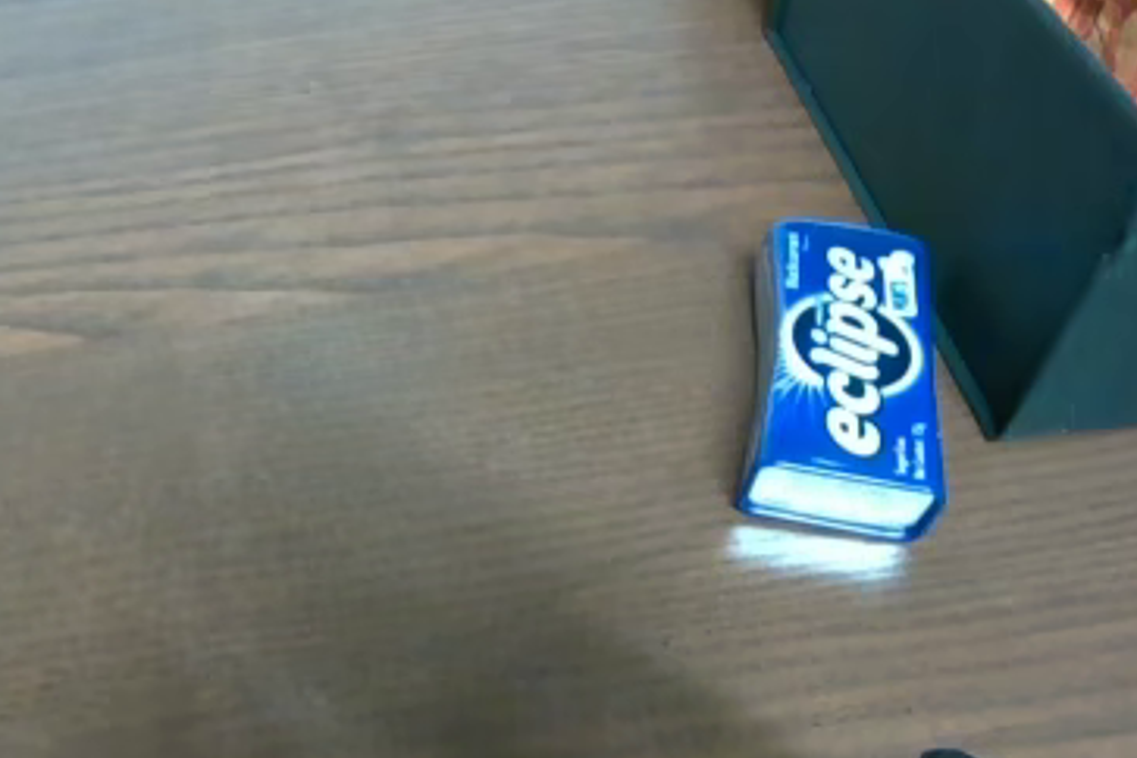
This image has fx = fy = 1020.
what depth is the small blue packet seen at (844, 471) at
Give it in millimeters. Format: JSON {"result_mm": 210}
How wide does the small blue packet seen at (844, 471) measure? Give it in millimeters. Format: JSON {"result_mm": 37}
